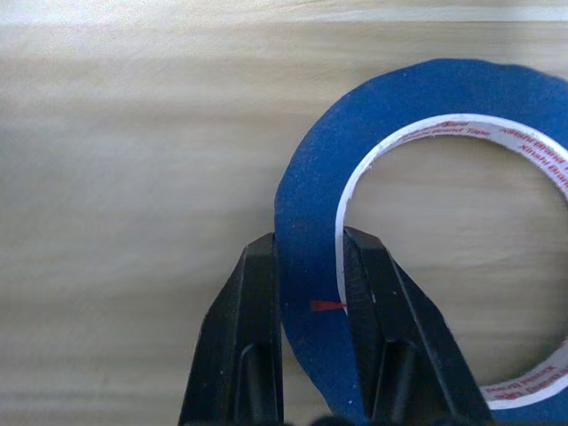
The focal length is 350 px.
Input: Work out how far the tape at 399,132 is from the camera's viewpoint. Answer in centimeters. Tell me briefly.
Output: Around 10.4 cm.
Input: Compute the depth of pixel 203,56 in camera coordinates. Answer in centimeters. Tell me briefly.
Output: 12.2 cm, roughly.
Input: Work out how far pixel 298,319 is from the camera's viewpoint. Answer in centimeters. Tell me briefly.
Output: It's about 9.6 cm away.
